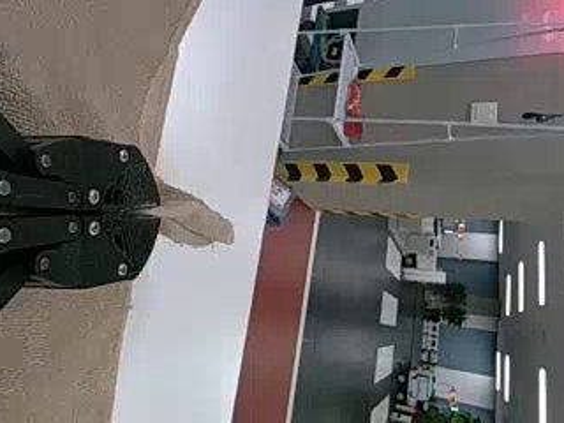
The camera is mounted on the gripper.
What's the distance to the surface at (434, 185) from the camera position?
around 211.1 centimetres
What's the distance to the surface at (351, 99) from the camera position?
around 204.4 centimetres
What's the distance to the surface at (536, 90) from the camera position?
around 190.0 centimetres
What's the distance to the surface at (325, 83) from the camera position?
around 241.0 centimetres
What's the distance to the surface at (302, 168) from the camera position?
around 231.6 centimetres
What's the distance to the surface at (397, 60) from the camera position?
around 226.0 centimetres
